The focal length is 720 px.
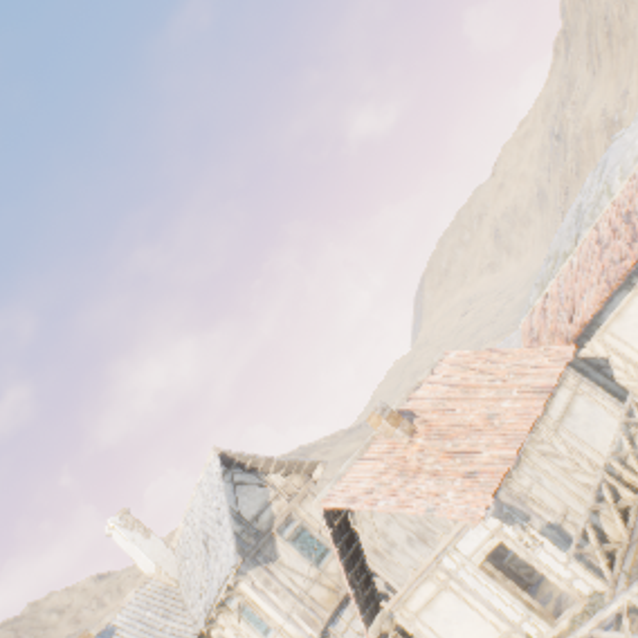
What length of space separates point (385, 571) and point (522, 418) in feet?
17.4

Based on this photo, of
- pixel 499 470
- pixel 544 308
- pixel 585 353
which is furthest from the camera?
pixel 544 308

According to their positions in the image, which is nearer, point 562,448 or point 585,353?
point 562,448

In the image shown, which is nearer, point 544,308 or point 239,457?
point 239,457

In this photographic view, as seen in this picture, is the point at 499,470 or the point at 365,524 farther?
the point at 365,524

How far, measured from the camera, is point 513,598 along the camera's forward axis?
56.1 ft

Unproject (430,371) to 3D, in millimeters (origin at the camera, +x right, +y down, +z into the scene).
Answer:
(3433, 1555, 22561)

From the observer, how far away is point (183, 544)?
1052 inches

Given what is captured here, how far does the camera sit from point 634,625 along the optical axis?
13371 millimetres

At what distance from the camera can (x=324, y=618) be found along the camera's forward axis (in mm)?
21909

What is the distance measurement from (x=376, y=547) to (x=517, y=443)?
4.53 meters

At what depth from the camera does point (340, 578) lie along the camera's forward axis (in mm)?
23029

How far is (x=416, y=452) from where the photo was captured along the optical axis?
18552mm

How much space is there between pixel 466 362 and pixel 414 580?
6732 mm

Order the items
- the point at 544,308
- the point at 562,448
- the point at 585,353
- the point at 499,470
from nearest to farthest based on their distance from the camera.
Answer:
1. the point at 499,470
2. the point at 562,448
3. the point at 585,353
4. the point at 544,308

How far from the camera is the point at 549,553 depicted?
15969mm

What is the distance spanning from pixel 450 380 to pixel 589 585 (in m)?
7.15

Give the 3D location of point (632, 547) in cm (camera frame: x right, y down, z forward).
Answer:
(667, 479, 1587)

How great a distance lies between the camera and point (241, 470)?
24.6m

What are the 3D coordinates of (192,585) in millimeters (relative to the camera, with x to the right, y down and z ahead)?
(-4377, 9019, 25418)

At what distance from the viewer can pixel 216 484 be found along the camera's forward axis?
920 inches

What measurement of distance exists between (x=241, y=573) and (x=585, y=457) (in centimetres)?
1072

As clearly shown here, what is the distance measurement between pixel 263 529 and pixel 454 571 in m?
7.53
